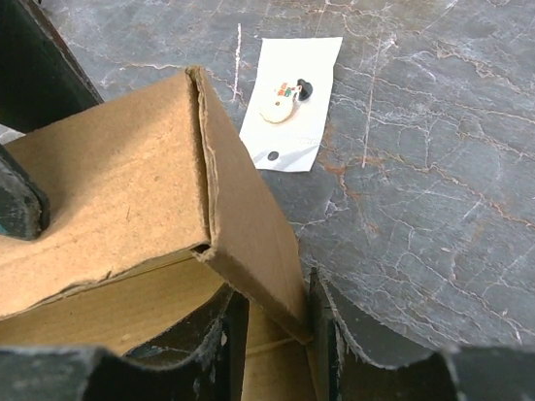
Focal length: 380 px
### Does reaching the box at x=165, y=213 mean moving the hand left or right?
left

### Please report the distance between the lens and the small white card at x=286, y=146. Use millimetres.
roughly 189mm

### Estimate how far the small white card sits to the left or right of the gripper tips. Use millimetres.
right by 5mm

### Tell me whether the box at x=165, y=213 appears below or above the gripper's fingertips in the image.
above

